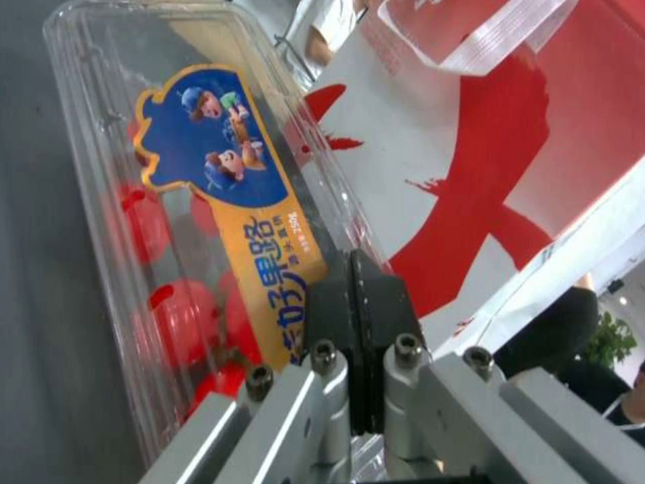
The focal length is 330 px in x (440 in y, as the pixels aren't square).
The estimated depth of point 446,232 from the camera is 28.2 centimetres.
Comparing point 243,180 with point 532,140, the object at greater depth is point 532,140.
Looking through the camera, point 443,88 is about 29.4 centimetres away.
